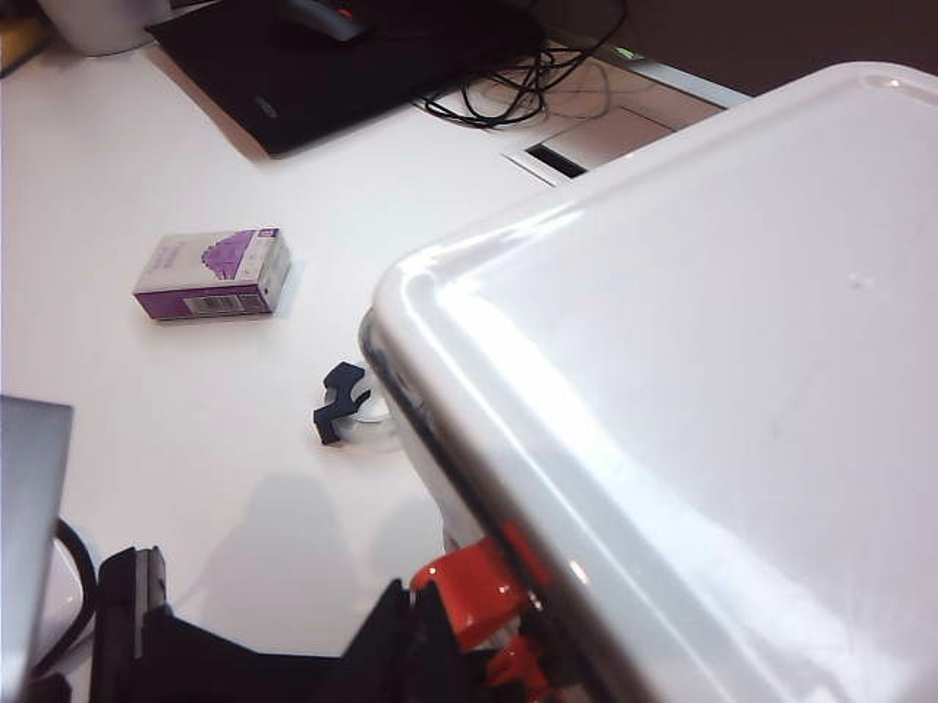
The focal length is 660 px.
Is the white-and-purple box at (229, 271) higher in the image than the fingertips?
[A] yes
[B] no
[A]
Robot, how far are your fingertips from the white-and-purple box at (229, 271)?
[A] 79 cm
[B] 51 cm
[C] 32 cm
[C]
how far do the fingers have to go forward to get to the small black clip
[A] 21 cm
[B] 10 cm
[A]
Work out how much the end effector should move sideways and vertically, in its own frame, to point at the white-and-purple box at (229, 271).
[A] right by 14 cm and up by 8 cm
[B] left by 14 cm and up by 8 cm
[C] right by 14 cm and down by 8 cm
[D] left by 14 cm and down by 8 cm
[D]
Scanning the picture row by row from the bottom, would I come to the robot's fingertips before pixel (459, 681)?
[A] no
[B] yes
[A]
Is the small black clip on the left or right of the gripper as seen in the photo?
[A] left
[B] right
[A]
